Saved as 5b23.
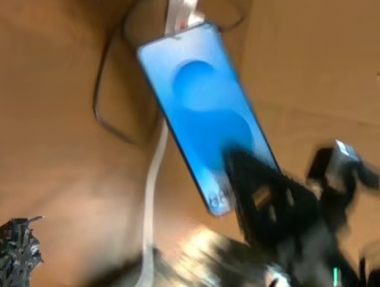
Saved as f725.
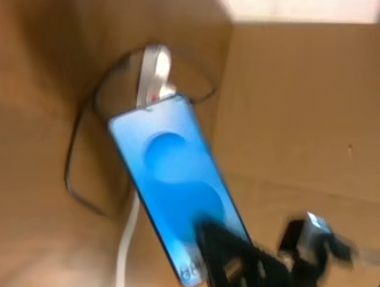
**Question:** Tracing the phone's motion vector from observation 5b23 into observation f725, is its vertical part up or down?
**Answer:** down

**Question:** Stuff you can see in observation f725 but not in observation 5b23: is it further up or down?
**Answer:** up

